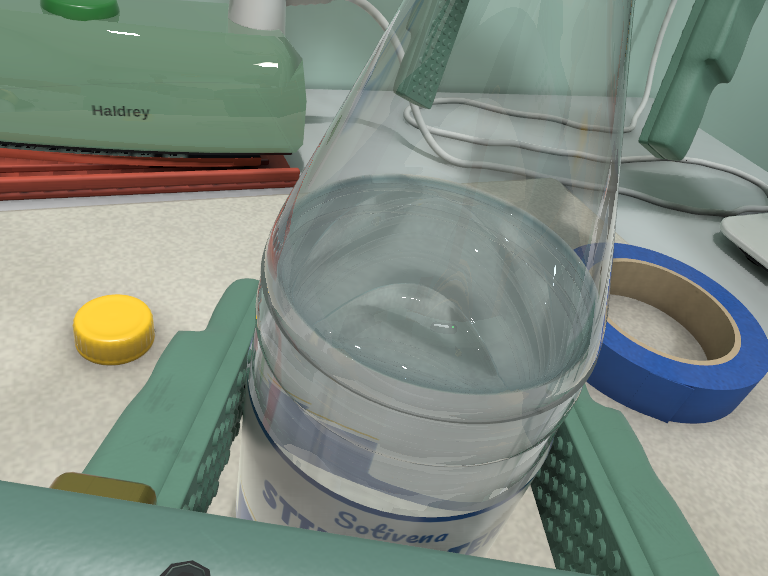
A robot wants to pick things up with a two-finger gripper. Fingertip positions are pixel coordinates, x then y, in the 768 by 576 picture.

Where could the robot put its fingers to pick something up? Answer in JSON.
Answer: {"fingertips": [[44, 344], [180, 327]]}

